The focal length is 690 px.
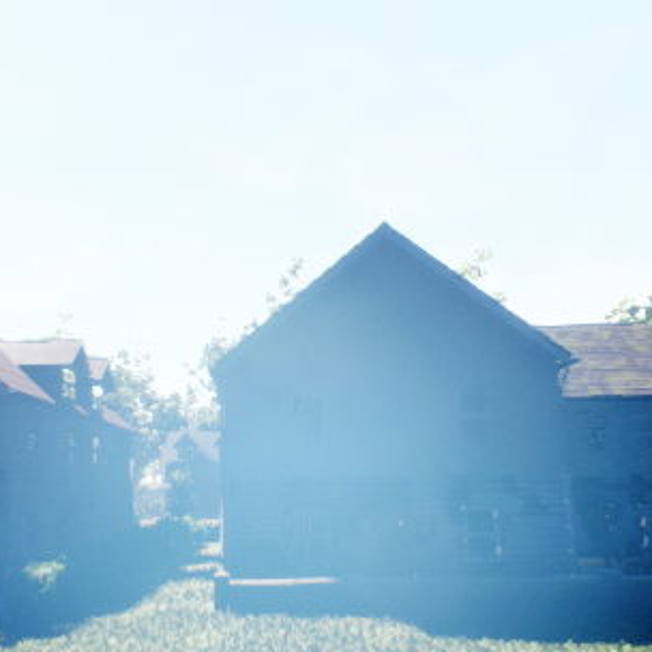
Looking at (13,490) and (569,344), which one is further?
(569,344)

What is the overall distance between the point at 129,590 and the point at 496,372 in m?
13.6

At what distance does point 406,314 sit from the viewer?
22.1 m

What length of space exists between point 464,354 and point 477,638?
29.8 ft

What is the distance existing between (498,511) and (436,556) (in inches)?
90.2

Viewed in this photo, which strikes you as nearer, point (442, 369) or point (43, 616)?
point (43, 616)

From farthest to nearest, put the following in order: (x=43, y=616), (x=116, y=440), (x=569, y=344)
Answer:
(x=116, y=440)
(x=569, y=344)
(x=43, y=616)

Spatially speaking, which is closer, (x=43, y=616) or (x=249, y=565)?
(x=43, y=616)

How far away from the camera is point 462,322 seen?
22094 millimetres

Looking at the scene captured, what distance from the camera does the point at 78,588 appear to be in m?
18.7

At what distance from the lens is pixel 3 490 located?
23305 mm

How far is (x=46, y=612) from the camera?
16321 mm

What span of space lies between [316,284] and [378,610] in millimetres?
9680

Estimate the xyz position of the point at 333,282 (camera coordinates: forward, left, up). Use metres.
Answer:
(22.18, -0.13, 1.27)

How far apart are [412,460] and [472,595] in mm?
4481

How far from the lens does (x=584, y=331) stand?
37490 mm

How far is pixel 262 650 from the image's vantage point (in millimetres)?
13324

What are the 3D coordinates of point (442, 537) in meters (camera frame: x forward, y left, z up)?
(20.53, -3.39, -6.39)

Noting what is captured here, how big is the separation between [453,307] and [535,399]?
3.72 meters

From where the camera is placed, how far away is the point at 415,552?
20.4 meters

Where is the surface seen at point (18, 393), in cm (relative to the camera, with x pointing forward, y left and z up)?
(2389, 1133, -256)

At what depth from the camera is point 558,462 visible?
21257 millimetres

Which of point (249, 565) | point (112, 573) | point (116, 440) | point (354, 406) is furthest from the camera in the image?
point (116, 440)
